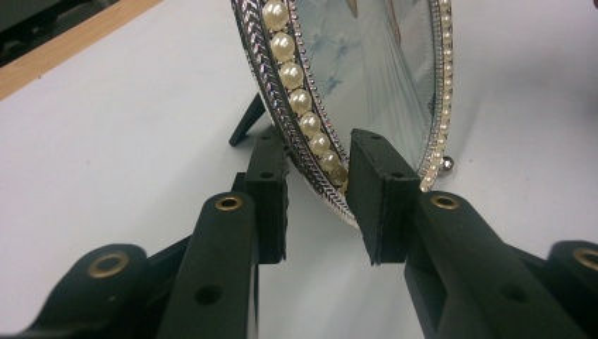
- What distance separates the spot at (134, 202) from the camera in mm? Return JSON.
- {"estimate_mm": 190}
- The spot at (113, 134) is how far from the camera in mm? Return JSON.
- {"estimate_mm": 226}
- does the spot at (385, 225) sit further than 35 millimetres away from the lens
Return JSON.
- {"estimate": true}
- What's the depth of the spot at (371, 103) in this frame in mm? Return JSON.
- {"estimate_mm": 130}
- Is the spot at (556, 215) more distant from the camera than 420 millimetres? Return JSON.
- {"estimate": false}
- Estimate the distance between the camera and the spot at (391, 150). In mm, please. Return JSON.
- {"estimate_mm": 93}
